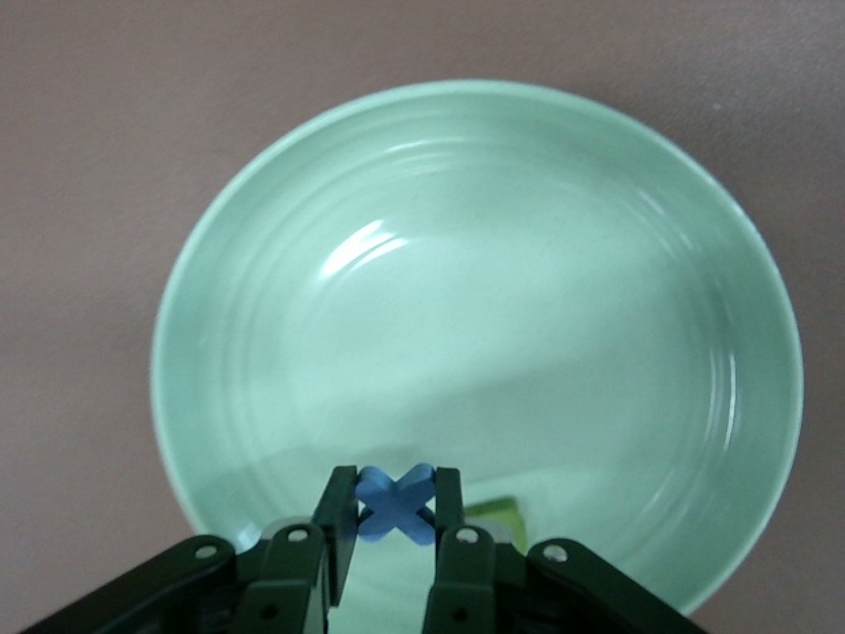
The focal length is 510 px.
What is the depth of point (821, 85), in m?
0.151
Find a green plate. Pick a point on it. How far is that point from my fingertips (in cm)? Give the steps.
Where the fingertips would meet: pixel (394, 516), depth: about 16.4 cm
Green plate: pixel (266, 238), depth: about 16.6 cm
Ahead = object depth - fingertip depth = 16.6 - 16.4 = 0.2 cm
Right of the fingertips: about -4.2 cm
Down from the fingertips: about -9.0 cm
Straight-line distance = sqrt(ahead^2 + right^2 + down^2) = sqrt(0.2^2 + (-4.2)^2 + (-9.0)^2) = 9.9 cm
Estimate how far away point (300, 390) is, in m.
0.185
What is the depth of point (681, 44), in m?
0.151
